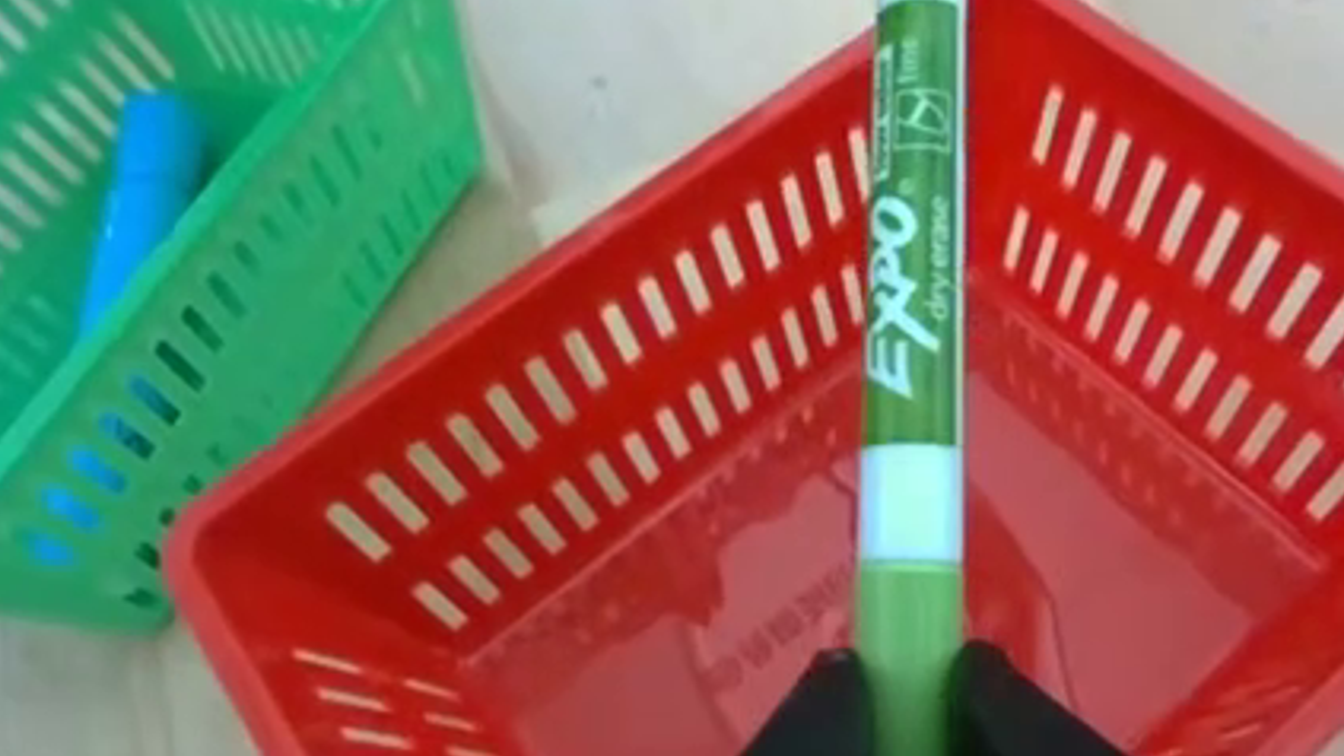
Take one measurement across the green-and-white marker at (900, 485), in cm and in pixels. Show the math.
Actual span ≈ 1.0 cm
Edge pixels: (860, 485), (961, 486)
Span in the image = sqrt((961 - 860)^2 + (486 - 485)^2) = 101 px
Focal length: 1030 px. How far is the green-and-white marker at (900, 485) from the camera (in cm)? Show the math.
Depth = focal length * actual span / span in the image = 1030 * 1.0 / 101 = 10.2 cm
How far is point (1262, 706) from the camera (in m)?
0.12
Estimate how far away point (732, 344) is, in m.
0.18
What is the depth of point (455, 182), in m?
0.23
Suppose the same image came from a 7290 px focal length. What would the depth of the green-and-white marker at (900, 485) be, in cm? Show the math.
Depth = focal length * actual span / span in the image = 7290 * 1.0 / 101 = 72.2 cm
